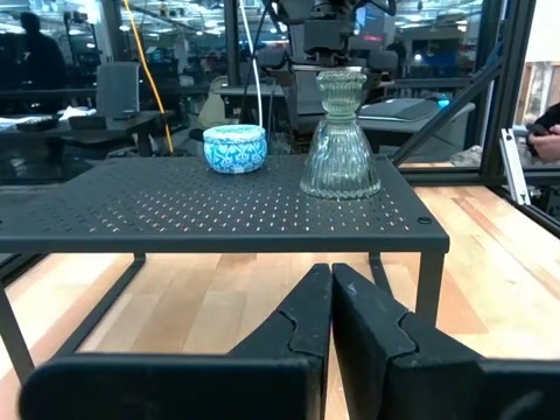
Operator: Report the depth value at the spot at pixel (329, 139). Use centimeters. Just the number.
Robot: 31.0
Operator: distance the spot at pixel (131, 335) and the spot at pixel (116, 131)
Use centimeters. Just the number.
Robot: 200.8
Operator: Could you figure out which of the spot at pixel (116, 131) and the spot at pixel (475, 319) is farther away?
Robot: spot at pixel (116, 131)
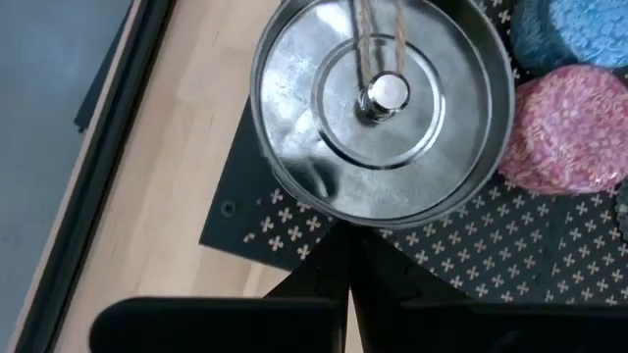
Operator: Report the depth value at the spot at pixel (409, 51). Use centimeters. Just the number.
Robot: 11.2
Operator: distance the spot at pixel (292, 278) and the spot at pixel (345, 226)
Use centimeters. Just the number.
Robot: 3.8
Operator: Could you figure out which of the spot at pixel (481, 90) and the spot at pixel (292, 278) is farther away?
Robot: spot at pixel (481, 90)
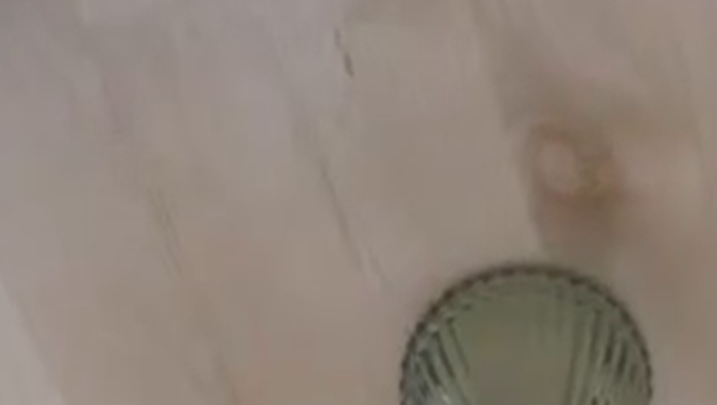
Operator: Report the depth value at the spot at pixel (134, 331). Use centimeters. Just the number.
Robot: 24.7
Operator: distance the spot at pixel (678, 273) and the spot at pixel (11, 1)
Use centimeters. Just the number.
Robot: 18.4
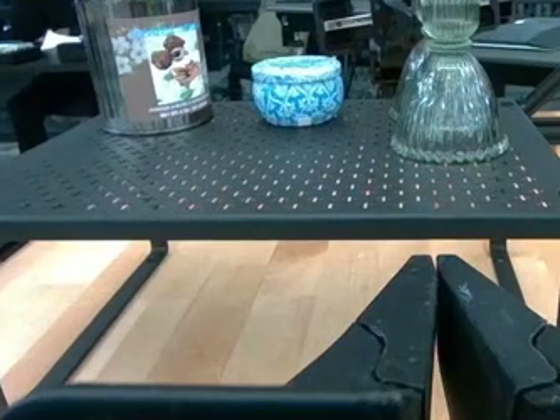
Operator: Report the depth value at the spot at pixel (464, 41). Use centimeters. Just the number.
Robot: 28.8
Operator: distance the spot at pixel (468, 345) and the spot at pixel (449, 355)
Use centimeters. Just the number.
Robot: 1.2
